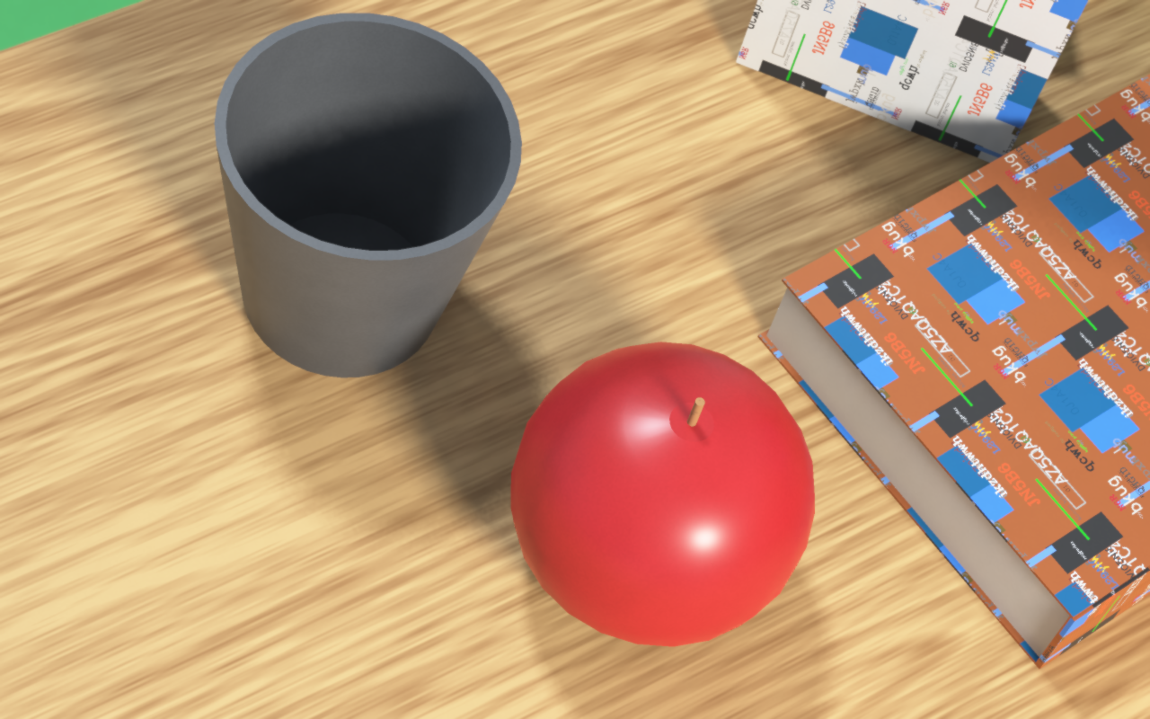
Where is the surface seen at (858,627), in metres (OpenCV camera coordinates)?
(0.080, 0.075, 0.740)

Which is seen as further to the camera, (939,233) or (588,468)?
(939,233)

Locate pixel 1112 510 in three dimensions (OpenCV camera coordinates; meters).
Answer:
(0.151, 0.042, 0.738)

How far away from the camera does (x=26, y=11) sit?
1.801 m

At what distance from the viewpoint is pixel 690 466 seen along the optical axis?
0.671 m

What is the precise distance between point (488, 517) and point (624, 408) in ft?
0.254

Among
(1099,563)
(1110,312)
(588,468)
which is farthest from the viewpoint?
(1110,312)

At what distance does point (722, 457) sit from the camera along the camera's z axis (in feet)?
2.211

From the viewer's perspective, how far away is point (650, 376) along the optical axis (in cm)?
68.5

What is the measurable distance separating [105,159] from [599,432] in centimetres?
19.5

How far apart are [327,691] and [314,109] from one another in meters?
0.165

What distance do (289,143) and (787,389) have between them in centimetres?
16.3

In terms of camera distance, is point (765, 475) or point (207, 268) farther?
point (207, 268)

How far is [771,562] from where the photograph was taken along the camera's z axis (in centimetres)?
68.3

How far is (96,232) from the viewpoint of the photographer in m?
0.766

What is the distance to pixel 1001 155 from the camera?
2.733ft

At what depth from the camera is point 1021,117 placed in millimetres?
816
